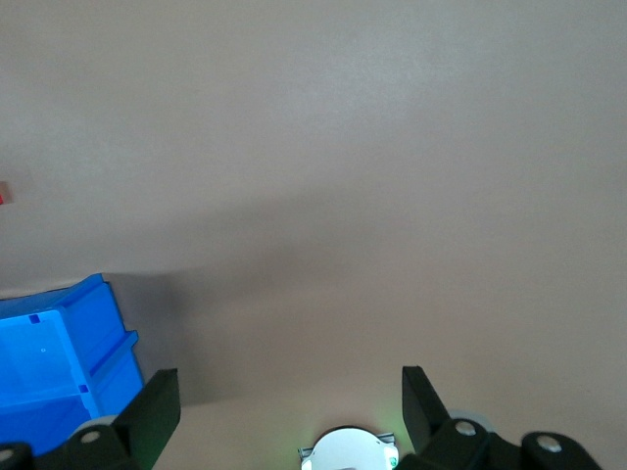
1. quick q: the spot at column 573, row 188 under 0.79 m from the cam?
Yes
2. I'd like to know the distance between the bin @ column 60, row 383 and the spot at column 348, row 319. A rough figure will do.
0.54 m
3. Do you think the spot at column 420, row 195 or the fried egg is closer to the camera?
Fried egg not found
